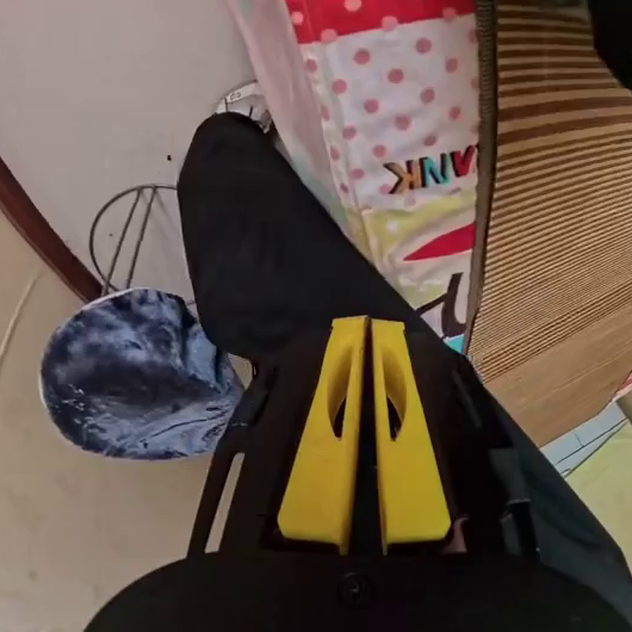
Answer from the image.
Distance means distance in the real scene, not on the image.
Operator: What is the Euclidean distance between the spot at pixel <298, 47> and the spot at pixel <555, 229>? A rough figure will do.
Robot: ~29 centimetres
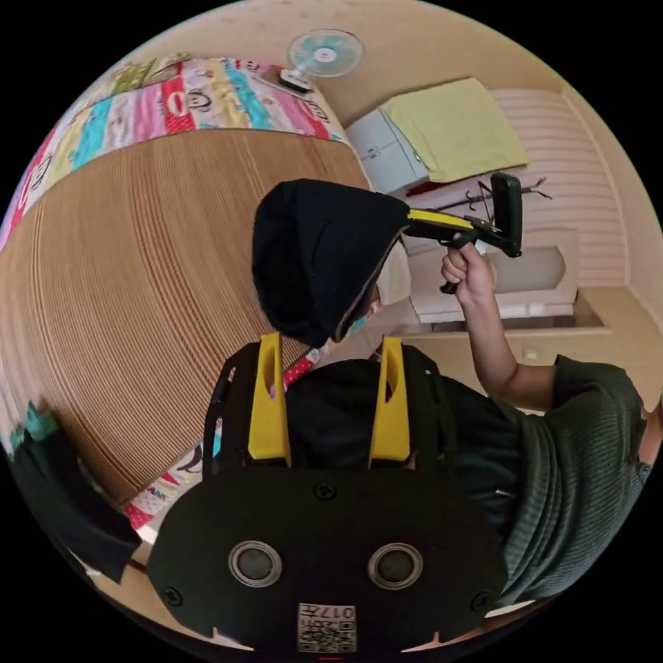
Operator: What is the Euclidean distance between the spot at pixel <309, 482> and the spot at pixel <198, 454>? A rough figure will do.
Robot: ~41 centimetres
